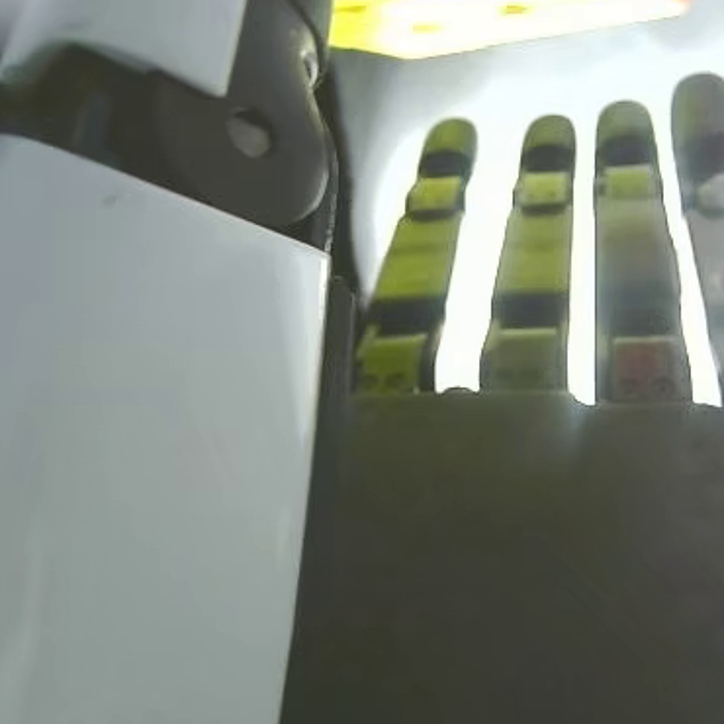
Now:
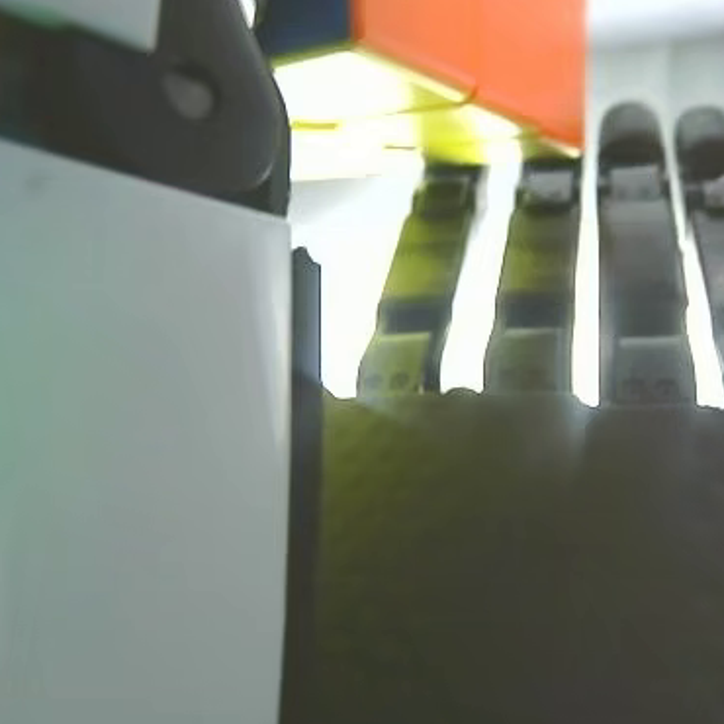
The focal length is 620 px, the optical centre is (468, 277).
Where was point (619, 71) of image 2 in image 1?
out of view
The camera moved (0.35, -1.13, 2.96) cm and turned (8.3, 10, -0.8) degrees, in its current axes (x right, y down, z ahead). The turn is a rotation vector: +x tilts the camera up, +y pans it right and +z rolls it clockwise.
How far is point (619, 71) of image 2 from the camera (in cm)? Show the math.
Same point in image 1: out of view, so can't triangulate
Depth by eye ≈ 37.4 cm
